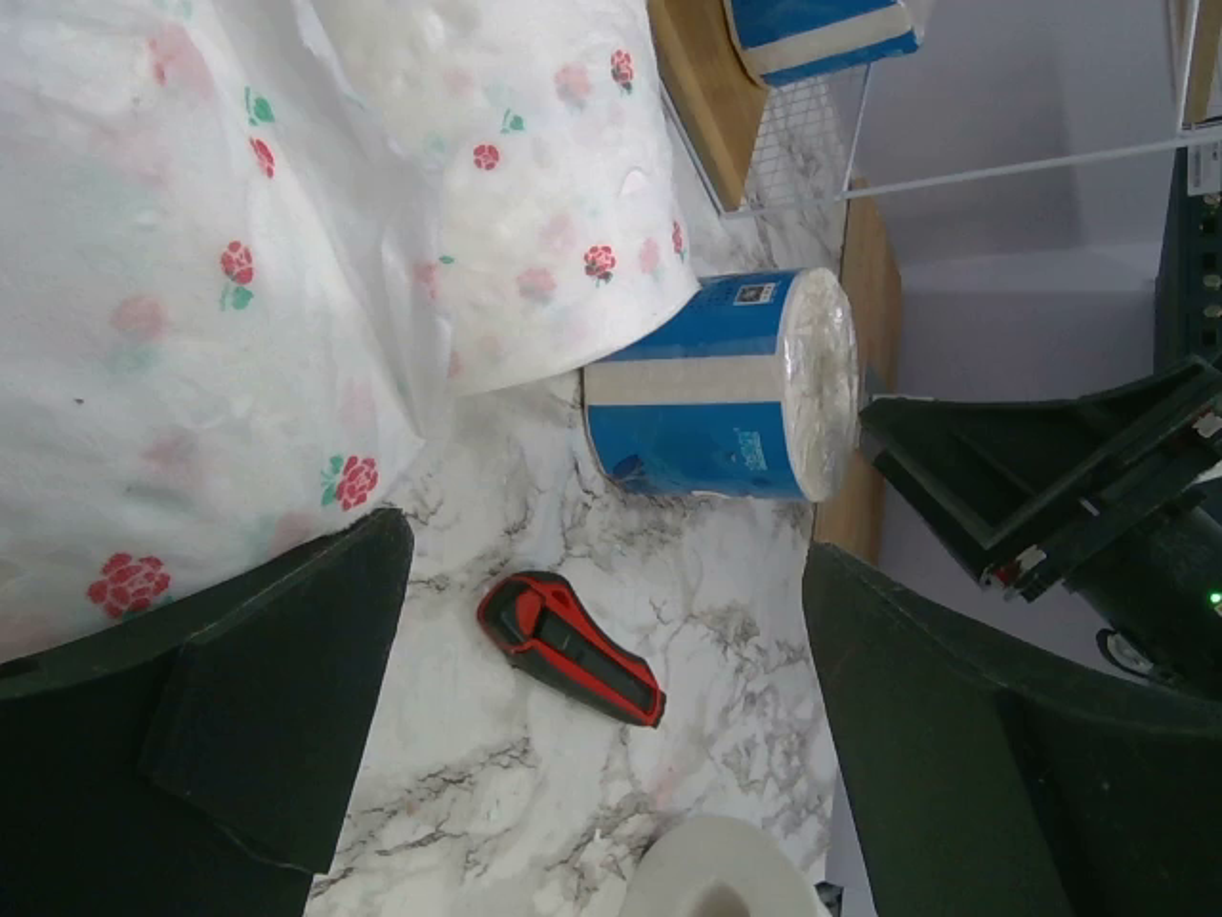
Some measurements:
To fit around the blue roll at (x=732, y=402), the fingers should spread 133 millimetres.
Seen from the camera, the red-and-black utility knife lies at a depth of 304 millimetres.
The camera sees the blue roll at (x=732, y=402) at a depth of 314 millimetres.
A straight line from the blue roll at (x=732, y=402) to the red-and-black utility knife at (x=531, y=616) would be 121 millimetres long.
